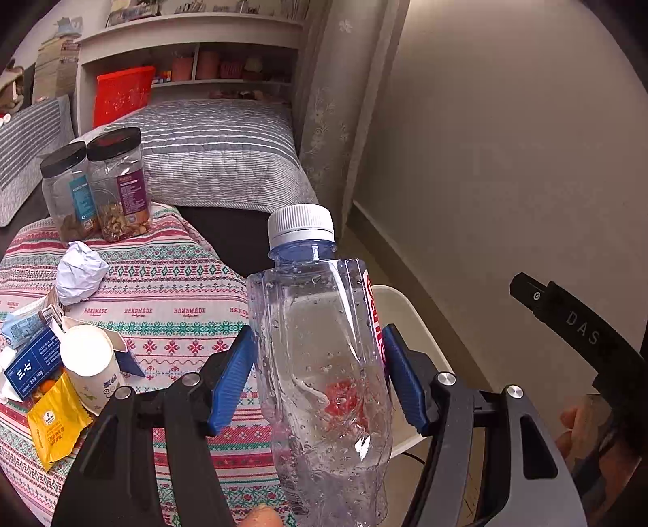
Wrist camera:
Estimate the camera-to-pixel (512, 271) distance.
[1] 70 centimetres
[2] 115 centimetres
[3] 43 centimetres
[3]
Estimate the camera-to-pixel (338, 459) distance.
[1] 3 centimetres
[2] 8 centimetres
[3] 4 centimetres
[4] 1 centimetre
[2]
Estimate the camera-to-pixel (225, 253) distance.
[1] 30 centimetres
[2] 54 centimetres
[2]
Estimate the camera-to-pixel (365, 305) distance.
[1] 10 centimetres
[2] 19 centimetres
[1]
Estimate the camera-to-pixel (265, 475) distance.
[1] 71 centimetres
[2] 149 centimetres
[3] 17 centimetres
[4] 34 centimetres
[3]
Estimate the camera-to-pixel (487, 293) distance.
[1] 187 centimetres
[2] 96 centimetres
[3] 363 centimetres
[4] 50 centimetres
[4]
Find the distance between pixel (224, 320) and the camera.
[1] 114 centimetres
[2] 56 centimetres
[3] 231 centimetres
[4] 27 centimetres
[4]
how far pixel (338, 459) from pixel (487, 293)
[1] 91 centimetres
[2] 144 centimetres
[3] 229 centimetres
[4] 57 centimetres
[4]
